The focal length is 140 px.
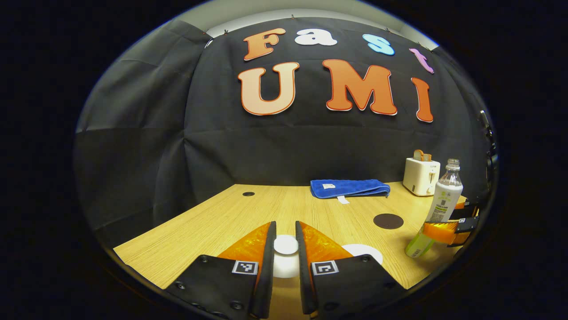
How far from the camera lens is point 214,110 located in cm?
68.7

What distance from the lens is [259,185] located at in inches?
31.48

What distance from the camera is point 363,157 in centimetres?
62.7

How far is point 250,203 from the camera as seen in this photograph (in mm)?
551

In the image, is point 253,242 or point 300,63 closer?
point 253,242

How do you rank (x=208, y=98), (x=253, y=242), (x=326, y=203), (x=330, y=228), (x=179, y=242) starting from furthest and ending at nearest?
(x=208, y=98) > (x=326, y=203) > (x=330, y=228) > (x=179, y=242) > (x=253, y=242)

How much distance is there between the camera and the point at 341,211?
44.9 cm

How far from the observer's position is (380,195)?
522mm

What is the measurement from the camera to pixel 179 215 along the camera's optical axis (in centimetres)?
36.5

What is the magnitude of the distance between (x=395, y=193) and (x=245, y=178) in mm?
805

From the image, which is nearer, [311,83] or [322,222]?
[322,222]

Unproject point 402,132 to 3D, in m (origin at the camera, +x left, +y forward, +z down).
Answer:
(-0.606, 0.525, -0.172)

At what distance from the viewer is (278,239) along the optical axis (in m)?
0.108

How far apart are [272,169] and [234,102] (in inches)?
18.62

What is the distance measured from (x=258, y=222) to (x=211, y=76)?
909mm

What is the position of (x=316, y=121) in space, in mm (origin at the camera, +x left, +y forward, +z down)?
(-151, 637, -219)

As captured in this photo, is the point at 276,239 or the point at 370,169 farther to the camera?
the point at 370,169

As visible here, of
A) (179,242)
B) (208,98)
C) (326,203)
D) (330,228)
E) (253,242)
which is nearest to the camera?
(253,242)

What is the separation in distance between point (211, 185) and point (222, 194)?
185 mm

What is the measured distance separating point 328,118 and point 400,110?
1.343 ft

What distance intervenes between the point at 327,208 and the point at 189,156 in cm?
79.0

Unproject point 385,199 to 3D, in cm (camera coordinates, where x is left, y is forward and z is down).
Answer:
(-43.1, 47.2, 18.0)

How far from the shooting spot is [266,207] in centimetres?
51.9
